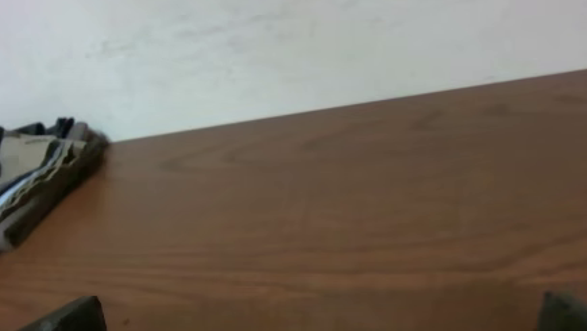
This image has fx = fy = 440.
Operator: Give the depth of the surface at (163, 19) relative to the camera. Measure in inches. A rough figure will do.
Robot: 23 inches
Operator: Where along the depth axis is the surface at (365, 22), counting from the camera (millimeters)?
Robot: 533 millimeters
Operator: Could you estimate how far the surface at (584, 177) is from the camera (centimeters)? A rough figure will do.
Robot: 35 centimeters
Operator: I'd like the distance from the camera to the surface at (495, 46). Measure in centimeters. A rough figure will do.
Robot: 52 centimeters
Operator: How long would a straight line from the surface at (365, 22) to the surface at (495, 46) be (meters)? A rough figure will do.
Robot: 0.16 meters
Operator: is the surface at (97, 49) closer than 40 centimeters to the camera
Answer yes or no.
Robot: no
